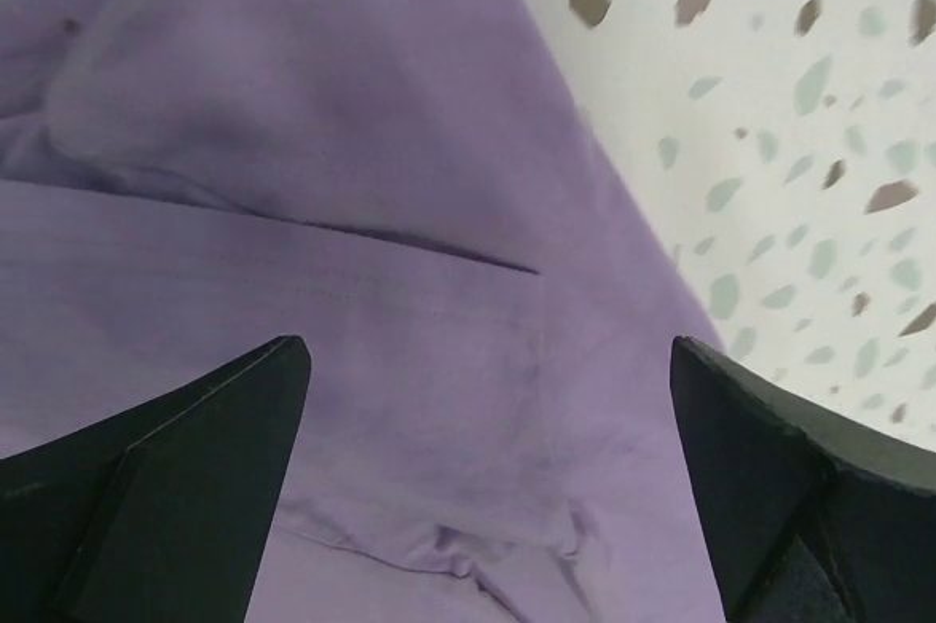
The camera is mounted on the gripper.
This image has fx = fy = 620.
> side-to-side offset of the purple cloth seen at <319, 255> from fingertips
Left: 5.2 cm.
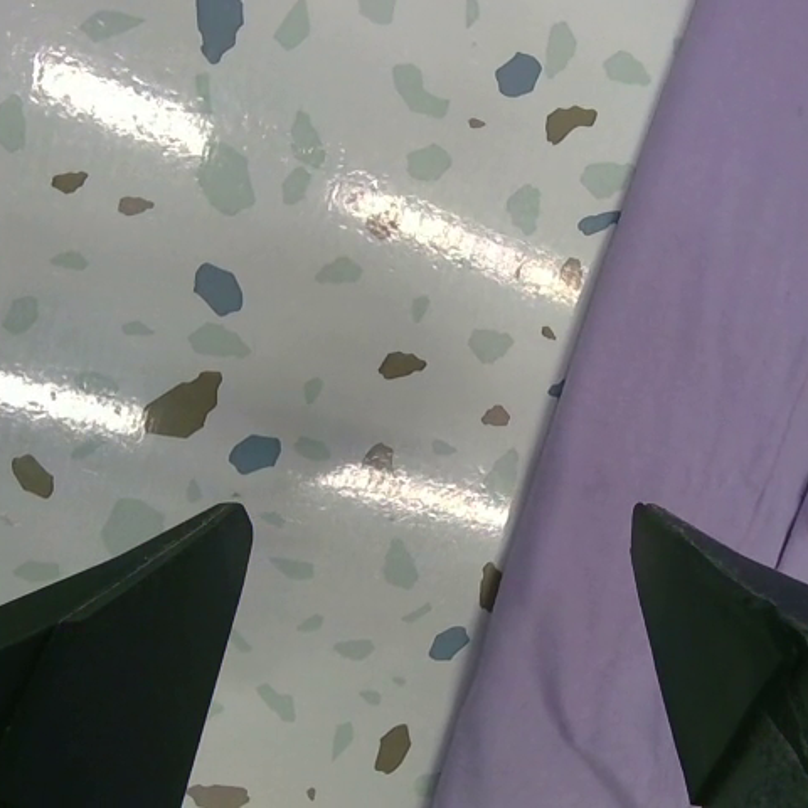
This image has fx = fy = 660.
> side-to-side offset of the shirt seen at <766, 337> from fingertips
Right: 12.3 cm.
